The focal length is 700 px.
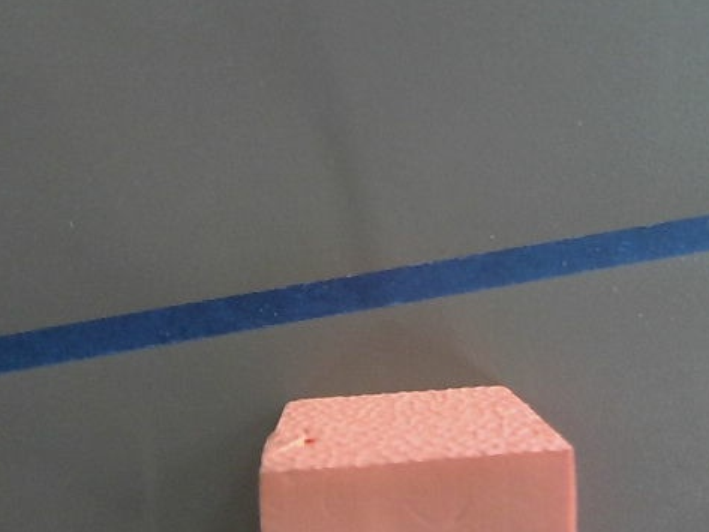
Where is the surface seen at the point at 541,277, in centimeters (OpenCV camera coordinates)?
(5.1, 0.3, 18.7)

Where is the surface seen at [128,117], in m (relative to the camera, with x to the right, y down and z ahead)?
(-0.059, -0.039, 0.186)

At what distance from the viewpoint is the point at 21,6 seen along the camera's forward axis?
185 mm

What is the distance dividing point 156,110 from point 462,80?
8.2cm

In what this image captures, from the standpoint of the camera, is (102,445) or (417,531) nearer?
(417,531)

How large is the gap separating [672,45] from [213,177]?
5.12 inches

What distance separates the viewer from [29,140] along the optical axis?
0.186 m

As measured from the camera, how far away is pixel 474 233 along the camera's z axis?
0.186 m

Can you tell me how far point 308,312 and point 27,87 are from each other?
0.307 feet

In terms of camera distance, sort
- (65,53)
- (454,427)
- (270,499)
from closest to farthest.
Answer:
(270,499)
(454,427)
(65,53)

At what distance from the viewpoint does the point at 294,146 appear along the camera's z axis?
0.186m

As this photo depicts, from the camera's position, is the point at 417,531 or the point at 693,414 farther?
the point at 693,414

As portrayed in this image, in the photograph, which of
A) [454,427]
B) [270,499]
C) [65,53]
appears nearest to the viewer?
[270,499]

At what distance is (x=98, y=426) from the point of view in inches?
7.33

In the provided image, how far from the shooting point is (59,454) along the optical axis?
0.611 feet

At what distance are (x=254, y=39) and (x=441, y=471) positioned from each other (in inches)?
4.77

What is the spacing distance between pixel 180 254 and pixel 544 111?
0.105m

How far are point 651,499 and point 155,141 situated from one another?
164 millimetres

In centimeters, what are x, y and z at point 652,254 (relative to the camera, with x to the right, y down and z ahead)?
(8.2, -0.3, 18.7)

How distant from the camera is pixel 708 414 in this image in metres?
0.187

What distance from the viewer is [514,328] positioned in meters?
0.187

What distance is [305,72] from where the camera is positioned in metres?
0.186
